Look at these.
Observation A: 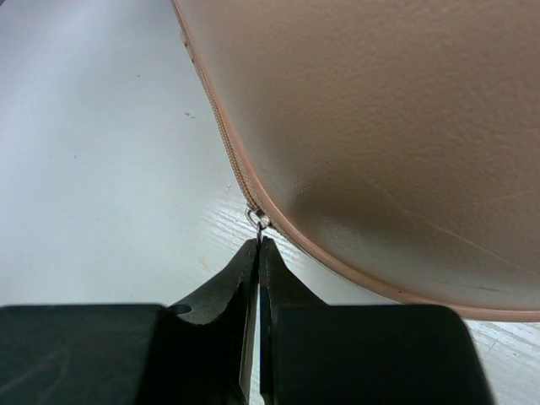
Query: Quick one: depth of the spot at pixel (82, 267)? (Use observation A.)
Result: About 27.4 centimeters.
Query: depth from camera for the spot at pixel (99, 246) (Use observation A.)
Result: About 27.7 centimeters.
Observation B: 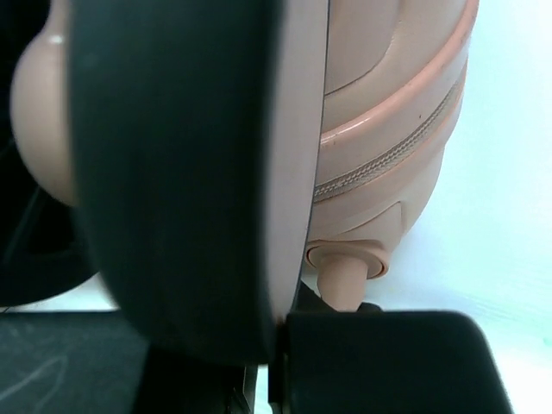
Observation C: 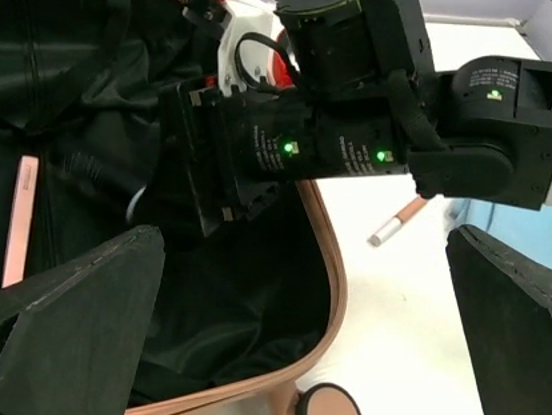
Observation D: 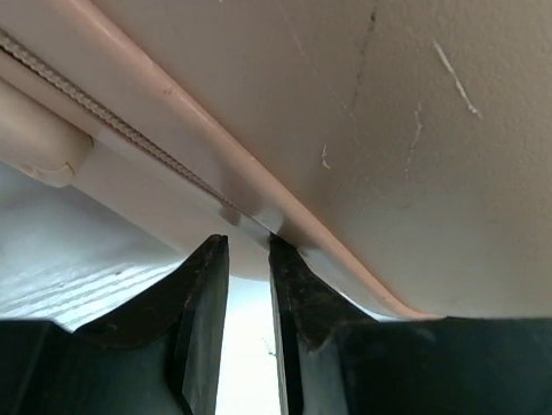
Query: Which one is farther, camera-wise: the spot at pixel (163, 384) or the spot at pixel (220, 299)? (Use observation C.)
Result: The spot at pixel (220, 299).
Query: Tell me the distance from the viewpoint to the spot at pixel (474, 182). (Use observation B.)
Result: About 23.0 centimeters.
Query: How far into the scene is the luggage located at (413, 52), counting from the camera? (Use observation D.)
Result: About 6.9 centimeters.
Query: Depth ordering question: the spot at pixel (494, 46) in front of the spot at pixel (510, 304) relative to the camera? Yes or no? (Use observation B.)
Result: No.
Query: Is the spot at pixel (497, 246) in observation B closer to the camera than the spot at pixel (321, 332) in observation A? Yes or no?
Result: No.
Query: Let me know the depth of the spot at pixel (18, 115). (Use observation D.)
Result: About 9.5 centimeters.
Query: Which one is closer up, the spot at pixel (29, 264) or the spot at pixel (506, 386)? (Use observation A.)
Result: The spot at pixel (506, 386).
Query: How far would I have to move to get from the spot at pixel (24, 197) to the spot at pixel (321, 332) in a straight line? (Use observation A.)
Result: About 37.3 centimeters.
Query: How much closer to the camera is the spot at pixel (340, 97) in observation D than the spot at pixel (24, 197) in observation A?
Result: 23.5 centimeters.
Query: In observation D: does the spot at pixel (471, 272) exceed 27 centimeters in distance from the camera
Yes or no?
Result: No.
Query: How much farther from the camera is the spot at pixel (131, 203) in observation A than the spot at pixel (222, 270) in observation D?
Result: 14.8 centimeters.
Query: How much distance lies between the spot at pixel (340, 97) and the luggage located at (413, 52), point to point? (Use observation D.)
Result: About 1.6 centimeters.
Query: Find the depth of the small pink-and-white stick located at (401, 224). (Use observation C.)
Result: About 56.4 centimeters.
